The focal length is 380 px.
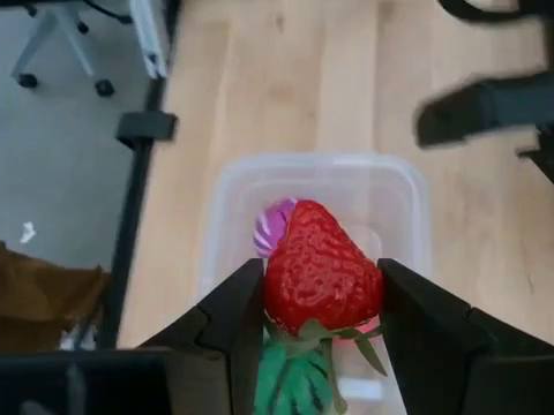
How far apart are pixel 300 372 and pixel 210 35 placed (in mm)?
318

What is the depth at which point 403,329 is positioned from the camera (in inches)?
3.38

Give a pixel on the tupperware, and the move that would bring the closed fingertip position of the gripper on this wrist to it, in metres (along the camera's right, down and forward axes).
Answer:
[404,193], offset (0.054, -0.027, 0.092)

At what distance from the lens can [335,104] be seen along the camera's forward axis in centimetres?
31.4

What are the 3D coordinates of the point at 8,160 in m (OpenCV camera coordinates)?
(-1.010, -0.176, 1.448)

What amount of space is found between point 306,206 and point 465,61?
0.270 meters

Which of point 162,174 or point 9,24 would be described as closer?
point 162,174

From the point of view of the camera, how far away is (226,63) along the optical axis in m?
0.355

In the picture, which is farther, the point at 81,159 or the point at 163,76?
the point at 81,159

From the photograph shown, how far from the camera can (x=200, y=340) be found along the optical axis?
62mm

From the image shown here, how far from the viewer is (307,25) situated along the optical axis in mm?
344

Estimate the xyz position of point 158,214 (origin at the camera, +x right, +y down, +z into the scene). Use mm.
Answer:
(-102, 7, 329)

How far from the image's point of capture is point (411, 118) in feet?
0.965

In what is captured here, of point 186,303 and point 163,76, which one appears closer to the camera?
point 186,303

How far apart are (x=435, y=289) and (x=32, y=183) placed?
1598 mm

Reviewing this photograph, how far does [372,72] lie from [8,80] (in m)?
1.774

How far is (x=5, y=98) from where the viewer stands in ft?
5.080

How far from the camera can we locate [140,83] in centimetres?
140.2

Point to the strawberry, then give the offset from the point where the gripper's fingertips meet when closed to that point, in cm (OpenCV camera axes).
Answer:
[320, 278], offset (-0.5, -0.3, -2.3)
